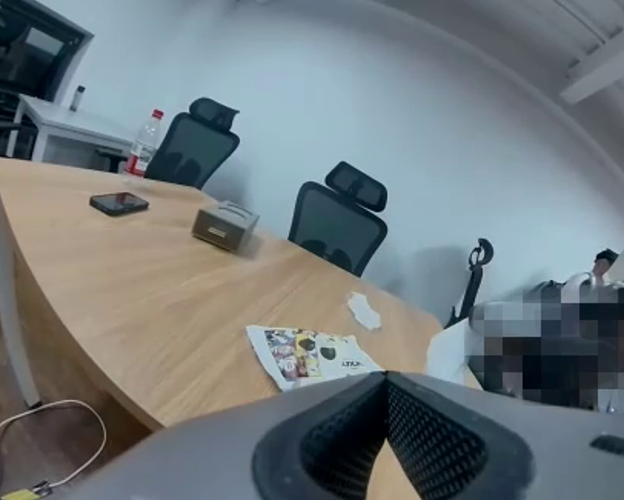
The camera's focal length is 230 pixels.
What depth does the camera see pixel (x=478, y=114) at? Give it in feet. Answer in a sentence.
Pixel (x=478, y=114) lies at roughly 4.4 feet from the camera.
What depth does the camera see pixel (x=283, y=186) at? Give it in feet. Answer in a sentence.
Pixel (x=283, y=186) lies at roughly 5.8 feet from the camera.
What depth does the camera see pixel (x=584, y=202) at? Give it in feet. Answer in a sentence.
Pixel (x=584, y=202) lies at roughly 3.7 feet from the camera.
